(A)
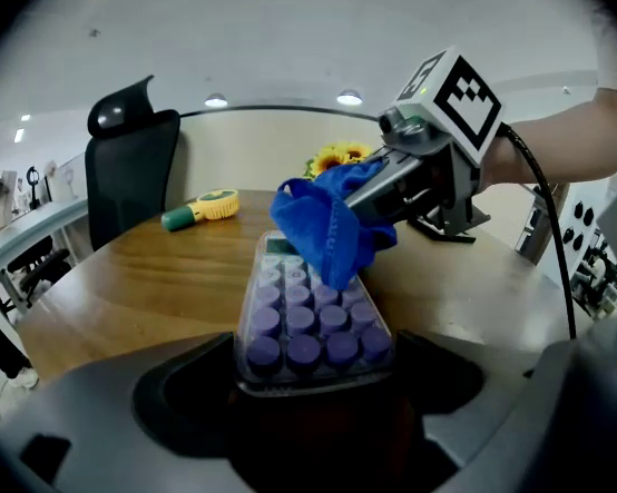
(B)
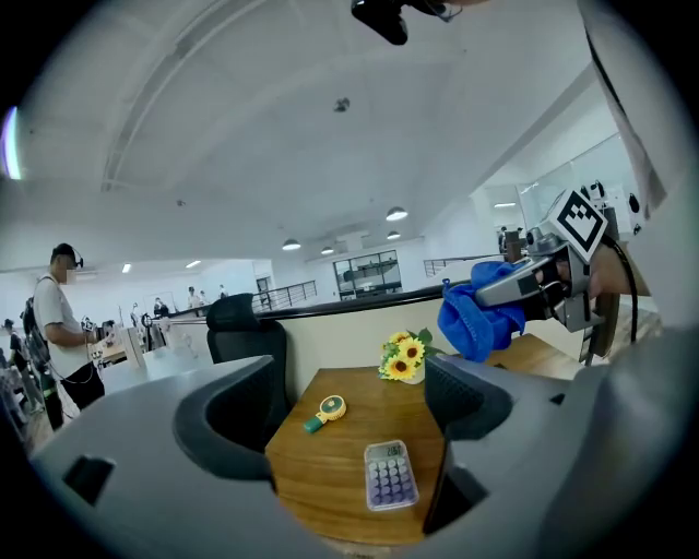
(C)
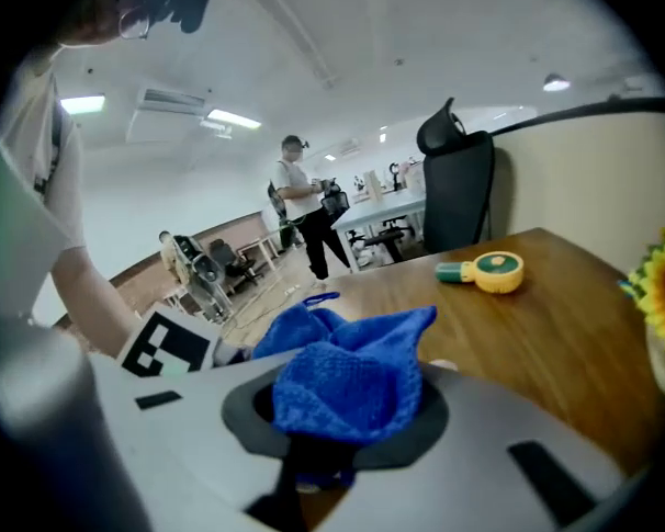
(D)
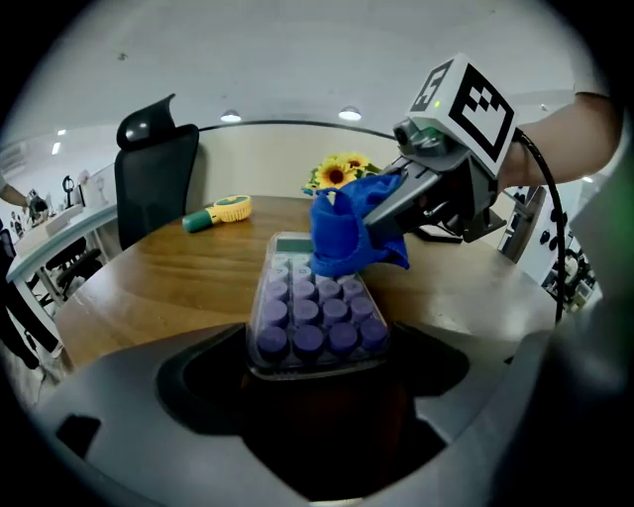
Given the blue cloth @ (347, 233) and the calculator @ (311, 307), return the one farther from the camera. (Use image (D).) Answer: I'd go with the blue cloth.
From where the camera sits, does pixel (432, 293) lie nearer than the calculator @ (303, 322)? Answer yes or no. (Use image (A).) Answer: no
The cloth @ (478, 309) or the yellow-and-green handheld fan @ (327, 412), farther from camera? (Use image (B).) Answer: The farther one is the yellow-and-green handheld fan.
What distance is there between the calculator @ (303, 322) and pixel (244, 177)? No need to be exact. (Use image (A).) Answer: Roughly 0.56 m in a straight line.
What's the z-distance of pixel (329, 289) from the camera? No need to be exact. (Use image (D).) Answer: 0.11 m, roughly.
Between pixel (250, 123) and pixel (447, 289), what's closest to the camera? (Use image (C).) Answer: Pixel (447, 289), it seems.
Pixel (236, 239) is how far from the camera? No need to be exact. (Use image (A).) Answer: 0.23 m.
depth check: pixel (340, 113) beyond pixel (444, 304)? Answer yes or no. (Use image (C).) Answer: yes
